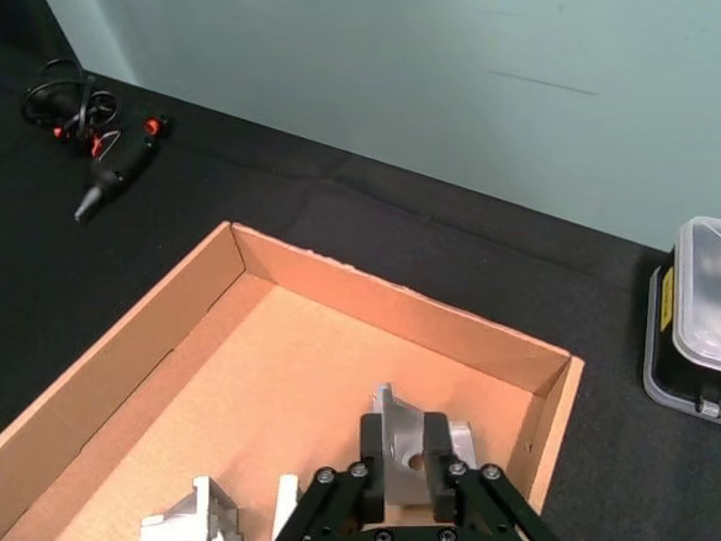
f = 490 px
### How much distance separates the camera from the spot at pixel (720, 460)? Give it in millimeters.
Its depth is about 221 mm.

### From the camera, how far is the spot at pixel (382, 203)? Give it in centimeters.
It's about 34.2 cm away.

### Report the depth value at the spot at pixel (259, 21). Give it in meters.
Estimated at 0.693 m.

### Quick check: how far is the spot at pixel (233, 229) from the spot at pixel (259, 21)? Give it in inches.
I'd say 21.2 in.

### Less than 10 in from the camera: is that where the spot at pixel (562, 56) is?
no

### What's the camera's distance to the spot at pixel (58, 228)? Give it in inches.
About 13.4 in.

